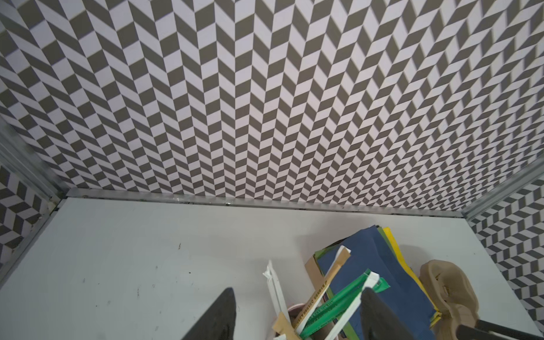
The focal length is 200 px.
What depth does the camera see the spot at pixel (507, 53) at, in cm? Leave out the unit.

30.2

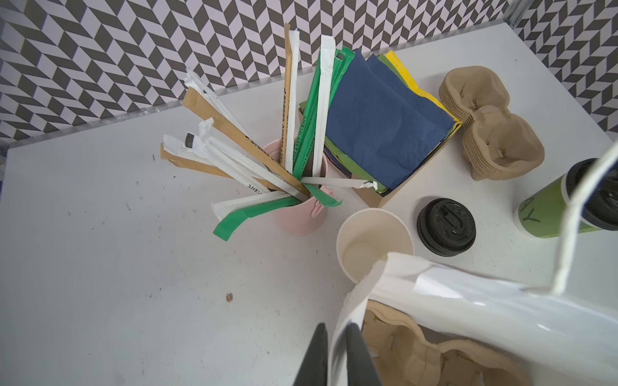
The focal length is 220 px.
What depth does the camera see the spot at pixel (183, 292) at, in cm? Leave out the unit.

32.2

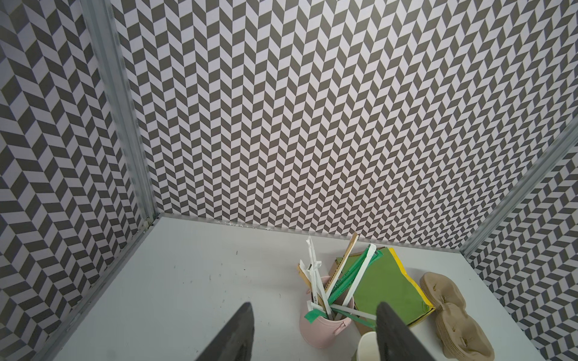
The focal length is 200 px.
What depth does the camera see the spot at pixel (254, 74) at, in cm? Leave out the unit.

45.7

